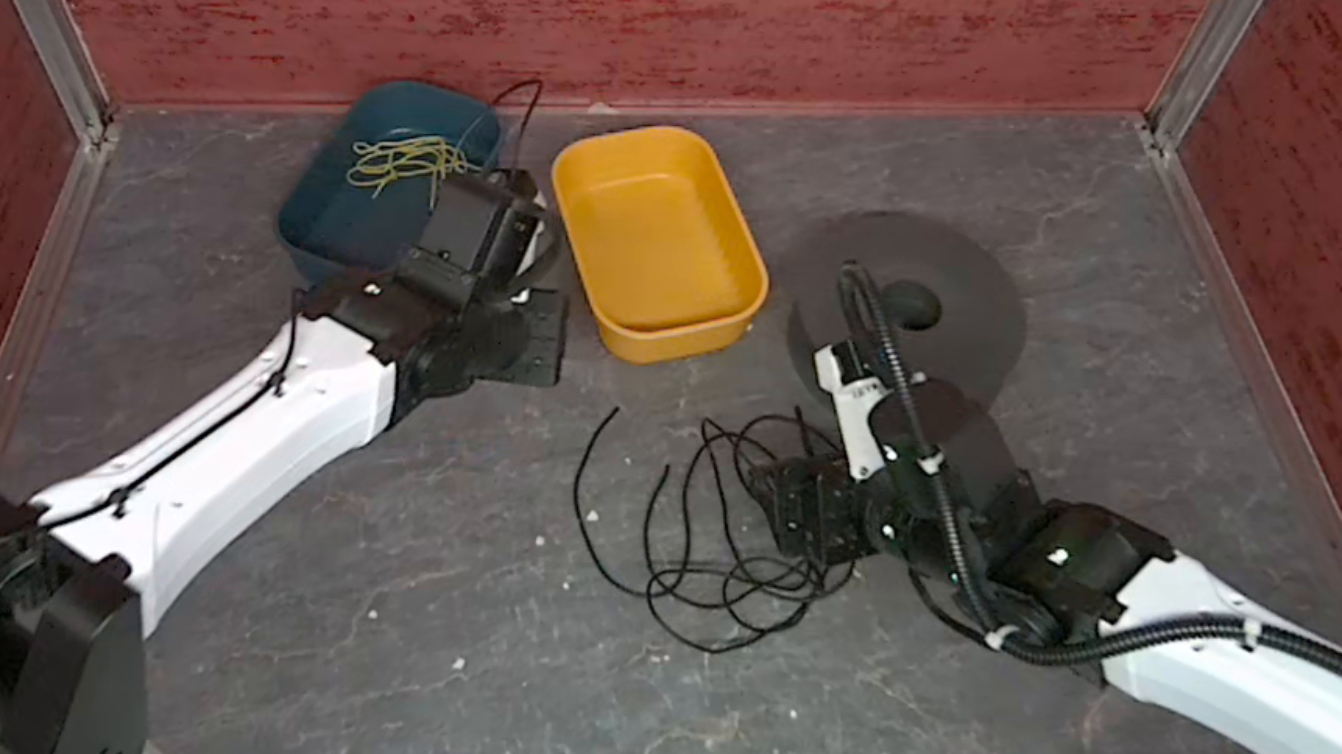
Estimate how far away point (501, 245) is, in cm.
67.9
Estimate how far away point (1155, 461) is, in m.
0.983
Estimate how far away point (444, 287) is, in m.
0.662
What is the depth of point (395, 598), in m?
0.904
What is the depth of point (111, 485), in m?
0.483
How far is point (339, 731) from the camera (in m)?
0.839
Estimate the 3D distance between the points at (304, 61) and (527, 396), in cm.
46.8
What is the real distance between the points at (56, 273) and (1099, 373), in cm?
101.8
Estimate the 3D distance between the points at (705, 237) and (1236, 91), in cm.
58.0
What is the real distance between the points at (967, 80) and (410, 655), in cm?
82.7
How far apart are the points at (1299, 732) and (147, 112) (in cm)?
115.2
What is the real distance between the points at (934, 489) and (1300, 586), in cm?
50.0
